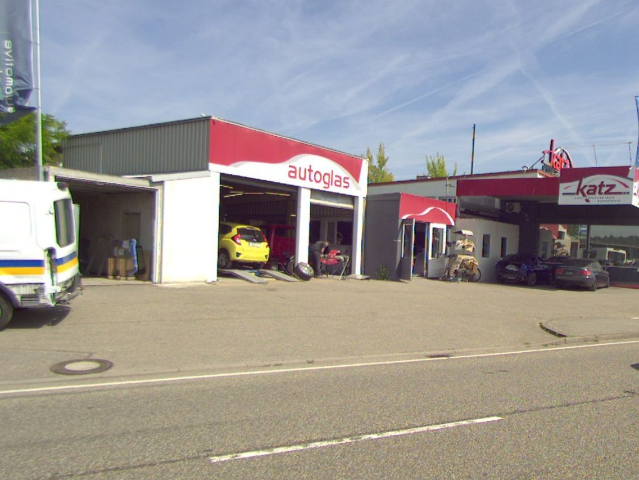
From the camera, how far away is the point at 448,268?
2343cm

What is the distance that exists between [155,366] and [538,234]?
26.2 m

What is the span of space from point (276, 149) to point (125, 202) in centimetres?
520

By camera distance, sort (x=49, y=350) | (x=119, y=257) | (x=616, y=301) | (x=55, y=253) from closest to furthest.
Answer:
1. (x=49, y=350)
2. (x=55, y=253)
3. (x=119, y=257)
4. (x=616, y=301)

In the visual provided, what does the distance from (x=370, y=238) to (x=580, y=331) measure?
12.3 m

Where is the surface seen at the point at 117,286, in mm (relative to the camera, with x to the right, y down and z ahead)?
(-4962, 1125, 14649)

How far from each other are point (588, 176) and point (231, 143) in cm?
1445

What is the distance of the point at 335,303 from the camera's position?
47.0ft

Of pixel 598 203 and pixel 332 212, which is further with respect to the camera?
pixel 598 203

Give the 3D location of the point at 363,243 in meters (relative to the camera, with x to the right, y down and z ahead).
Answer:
(1.90, 0.17, 23.49)

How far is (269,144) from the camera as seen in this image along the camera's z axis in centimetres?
1950

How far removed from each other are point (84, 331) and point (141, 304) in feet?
8.59

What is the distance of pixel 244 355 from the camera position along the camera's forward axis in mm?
9139

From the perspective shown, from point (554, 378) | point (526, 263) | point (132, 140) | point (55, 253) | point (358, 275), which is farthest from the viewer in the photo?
point (526, 263)

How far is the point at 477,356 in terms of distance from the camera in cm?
920

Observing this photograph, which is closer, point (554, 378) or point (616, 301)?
point (554, 378)

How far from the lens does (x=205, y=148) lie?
57.4ft

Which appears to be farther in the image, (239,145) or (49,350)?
(239,145)

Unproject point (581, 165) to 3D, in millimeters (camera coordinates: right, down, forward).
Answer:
(11040, -3075, 22288)

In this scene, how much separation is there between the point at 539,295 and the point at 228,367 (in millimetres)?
13649

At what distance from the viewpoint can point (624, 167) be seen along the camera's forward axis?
21.1 meters

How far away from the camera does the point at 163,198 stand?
16.5 meters

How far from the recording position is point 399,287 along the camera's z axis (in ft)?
60.3
